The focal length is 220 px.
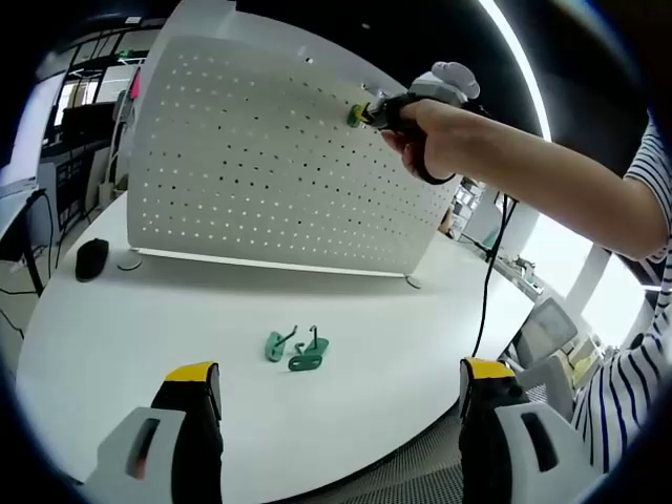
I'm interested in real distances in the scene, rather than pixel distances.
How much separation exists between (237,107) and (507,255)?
13.660 feet

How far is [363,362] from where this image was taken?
0.990 feet

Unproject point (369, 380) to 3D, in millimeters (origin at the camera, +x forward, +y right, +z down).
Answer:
(274, 43, 168)

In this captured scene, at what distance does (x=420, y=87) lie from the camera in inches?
7.37

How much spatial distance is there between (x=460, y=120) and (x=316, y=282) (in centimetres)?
37.3

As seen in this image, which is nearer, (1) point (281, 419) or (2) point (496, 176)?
(2) point (496, 176)

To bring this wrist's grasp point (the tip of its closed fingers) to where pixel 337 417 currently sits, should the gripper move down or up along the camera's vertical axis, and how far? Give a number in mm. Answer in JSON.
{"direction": "down", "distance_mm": 131}

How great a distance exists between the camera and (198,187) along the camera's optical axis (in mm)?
285

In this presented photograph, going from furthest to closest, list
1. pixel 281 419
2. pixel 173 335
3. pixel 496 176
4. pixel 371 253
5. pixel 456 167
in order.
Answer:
pixel 371 253, pixel 173 335, pixel 281 419, pixel 456 167, pixel 496 176

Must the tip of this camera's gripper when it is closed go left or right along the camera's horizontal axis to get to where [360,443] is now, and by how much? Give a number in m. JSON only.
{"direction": "right", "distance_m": 0.027}

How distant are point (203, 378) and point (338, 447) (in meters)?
0.187

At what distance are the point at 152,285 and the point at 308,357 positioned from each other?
0.258m

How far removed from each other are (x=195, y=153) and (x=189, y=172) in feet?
0.102

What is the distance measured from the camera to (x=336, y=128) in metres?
0.329

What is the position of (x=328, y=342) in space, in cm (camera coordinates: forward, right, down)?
(30.2, -1.5, 11.9)

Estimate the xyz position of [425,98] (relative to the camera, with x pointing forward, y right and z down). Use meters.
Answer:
(0.185, 0.097, -0.179)

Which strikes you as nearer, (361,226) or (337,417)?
(337,417)

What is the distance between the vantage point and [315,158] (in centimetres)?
34.4

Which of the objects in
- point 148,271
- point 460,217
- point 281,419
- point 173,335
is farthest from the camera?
point 460,217

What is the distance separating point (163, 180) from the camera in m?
0.248

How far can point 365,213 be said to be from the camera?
0.453 meters

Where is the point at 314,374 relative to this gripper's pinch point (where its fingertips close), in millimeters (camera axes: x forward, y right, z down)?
(130, -28, 95)

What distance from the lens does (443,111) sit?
5.84 inches

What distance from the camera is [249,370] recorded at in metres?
0.223

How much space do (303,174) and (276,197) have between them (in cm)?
6.0

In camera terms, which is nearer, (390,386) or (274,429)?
(274,429)

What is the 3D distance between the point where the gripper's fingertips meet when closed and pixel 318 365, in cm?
16.4
